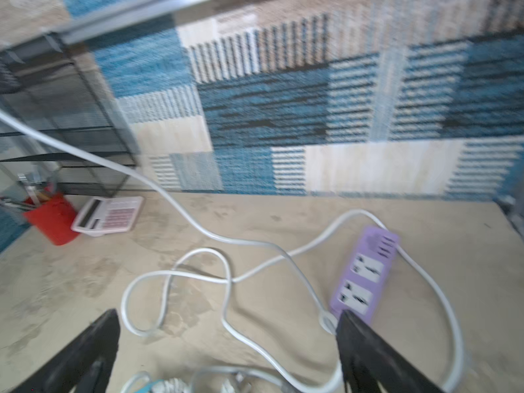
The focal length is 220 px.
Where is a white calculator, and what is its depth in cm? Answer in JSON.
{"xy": [105, 216], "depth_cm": 59.3}
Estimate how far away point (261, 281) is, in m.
0.389
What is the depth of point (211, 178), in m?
0.598
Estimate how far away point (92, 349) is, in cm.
7.7
